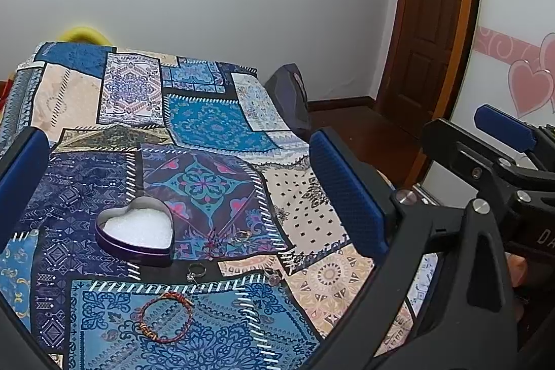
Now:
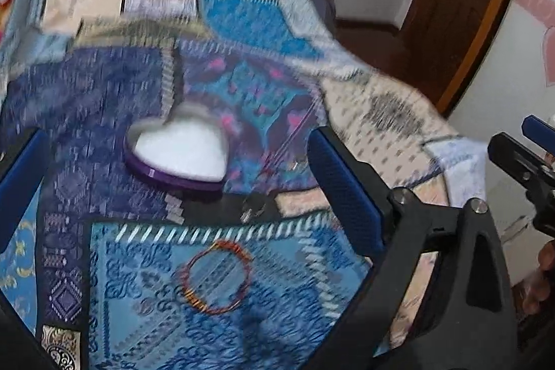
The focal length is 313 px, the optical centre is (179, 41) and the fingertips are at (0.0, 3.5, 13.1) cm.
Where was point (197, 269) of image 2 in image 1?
[150, 312]
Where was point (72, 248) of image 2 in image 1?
[57, 296]
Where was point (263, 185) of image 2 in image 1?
[207, 254]
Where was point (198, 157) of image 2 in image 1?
[151, 234]
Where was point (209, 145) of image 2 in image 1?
[160, 226]
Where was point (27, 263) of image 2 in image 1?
[23, 308]
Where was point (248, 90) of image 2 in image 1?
[196, 184]
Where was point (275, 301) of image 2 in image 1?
[212, 335]
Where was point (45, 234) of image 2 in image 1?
[37, 287]
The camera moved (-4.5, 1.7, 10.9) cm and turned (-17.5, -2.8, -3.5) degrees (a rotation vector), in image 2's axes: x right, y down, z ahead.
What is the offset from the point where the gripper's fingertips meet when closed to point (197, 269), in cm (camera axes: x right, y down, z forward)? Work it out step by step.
In image 1: (150, 312)
Lens distortion: too large to triangulate
Estimated depth ~ 19.6 cm
Right of the camera ~ 1.4 cm
Down from the camera ~ 17.9 cm
From the fingertips = (right, down, depth) - fingertips = (1.4, 17.9, 19.6) - (0.0, 3.5, 13.1) = (1.4, 14.4, 6.5) cm
Between the fingers? no
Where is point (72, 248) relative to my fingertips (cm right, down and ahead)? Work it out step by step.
In image 1: (57, 296)
Lens distortion: too large to triangulate
Estimated depth ~ 20.0 cm
Right of the camera ~ -8.6 cm
Down from the camera ~ 16.7 cm
From the fingertips = (right, down, depth) - fingertips = (-8.6, 16.7, 20.0) - (0.0, 3.5, 13.1) = (-8.6, 13.2, 6.9) cm
Between the fingers? no
